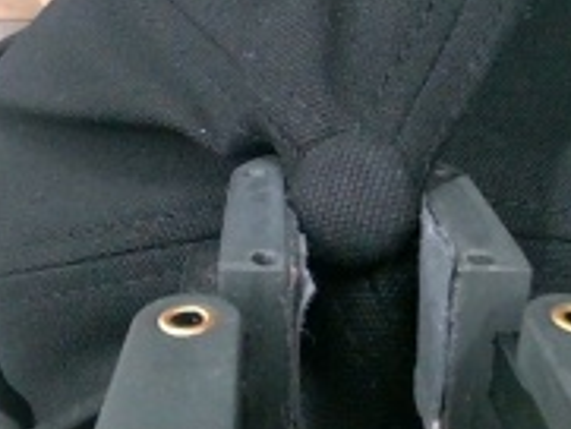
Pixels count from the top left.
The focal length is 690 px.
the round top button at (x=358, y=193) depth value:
93 millimeters
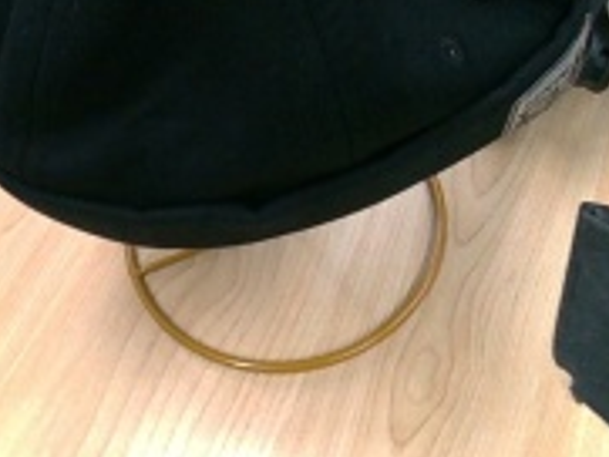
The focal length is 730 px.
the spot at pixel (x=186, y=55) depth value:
172 millimeters
